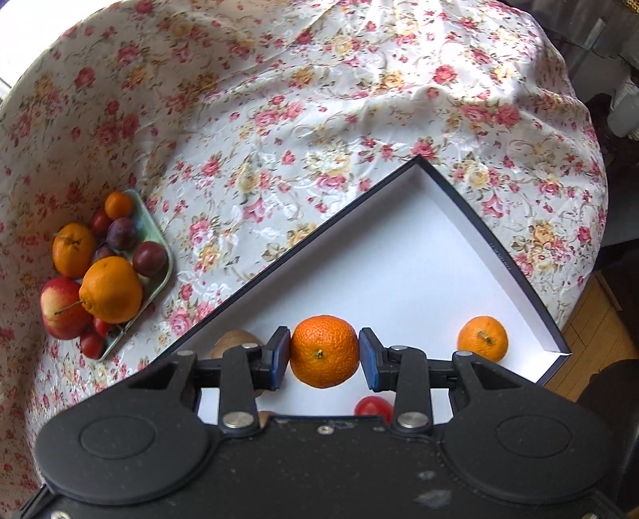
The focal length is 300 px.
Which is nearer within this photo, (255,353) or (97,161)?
(255,353)

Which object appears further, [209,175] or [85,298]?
[209,175]

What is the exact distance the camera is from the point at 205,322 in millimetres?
225

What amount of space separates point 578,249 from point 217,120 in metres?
0.434

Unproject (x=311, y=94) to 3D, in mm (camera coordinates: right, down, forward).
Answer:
(-18, -188, 296)

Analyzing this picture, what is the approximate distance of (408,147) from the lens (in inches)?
10.54

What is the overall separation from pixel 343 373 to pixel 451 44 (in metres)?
0.322

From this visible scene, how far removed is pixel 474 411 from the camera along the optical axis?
0.055 m

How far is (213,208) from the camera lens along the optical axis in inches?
11.21

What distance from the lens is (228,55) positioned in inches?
11.58

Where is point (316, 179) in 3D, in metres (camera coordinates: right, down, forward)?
(-0.011, -0.077, 0.272)

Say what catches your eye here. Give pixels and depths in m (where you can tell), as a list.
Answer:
- small mandarin (482, 339): 0.196 m
- wooden floor (587, 319)
- tomato (373, 407): 0.207 m
- box (399, 260): 0.247 m

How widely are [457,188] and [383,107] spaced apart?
103 mm

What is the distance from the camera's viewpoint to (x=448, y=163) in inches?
10.24

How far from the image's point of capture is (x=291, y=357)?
12.8cm

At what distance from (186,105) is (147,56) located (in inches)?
3.48

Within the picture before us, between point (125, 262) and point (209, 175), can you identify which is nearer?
point (125, 262)

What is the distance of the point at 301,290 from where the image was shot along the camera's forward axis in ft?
0.825
